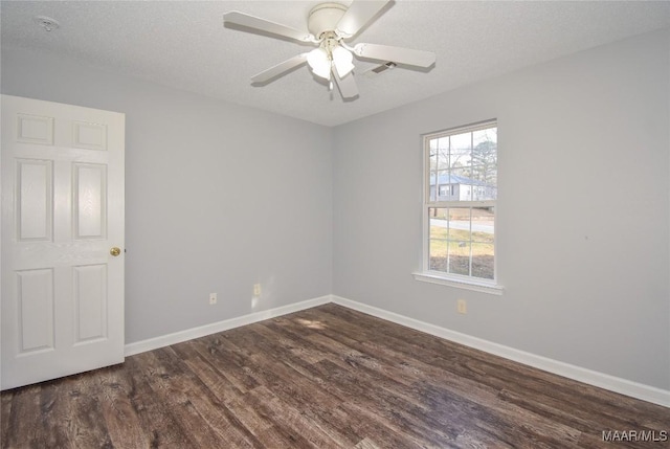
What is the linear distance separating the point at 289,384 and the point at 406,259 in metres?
1.88

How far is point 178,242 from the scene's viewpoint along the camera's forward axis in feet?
10.5

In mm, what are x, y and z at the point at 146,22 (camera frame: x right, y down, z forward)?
(-1220, -1304, 2090)

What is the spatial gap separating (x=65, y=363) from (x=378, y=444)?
7.86 ft

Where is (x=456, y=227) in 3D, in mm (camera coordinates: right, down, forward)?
(1246, 32, 3309)

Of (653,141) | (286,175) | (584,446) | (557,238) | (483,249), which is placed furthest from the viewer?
(286,175)

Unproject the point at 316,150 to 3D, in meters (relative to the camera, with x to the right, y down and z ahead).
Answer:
(-0.25, -1.00, 4.38)

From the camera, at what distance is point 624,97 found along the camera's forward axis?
2.27m

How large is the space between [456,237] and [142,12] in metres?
3.11

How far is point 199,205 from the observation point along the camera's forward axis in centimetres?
332

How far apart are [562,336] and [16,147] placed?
429cm

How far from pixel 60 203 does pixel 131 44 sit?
130cm

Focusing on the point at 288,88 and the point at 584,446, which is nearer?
the point at 584,446

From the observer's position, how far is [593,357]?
242 cm

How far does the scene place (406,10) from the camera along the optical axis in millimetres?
1968

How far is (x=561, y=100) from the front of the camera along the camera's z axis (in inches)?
100

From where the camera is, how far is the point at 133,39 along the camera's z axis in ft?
7.49

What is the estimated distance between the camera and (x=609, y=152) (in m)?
2.33

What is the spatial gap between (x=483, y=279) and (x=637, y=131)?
5.26ft

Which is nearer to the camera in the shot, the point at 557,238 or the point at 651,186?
the point at 651,186

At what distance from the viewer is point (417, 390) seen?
233cm

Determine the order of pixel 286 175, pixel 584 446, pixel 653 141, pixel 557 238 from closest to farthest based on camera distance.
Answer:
pixel 584 446 < pixel 653 141 < pixel 557 238 < pixel 286 175

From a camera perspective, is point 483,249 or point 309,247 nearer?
point 483,249
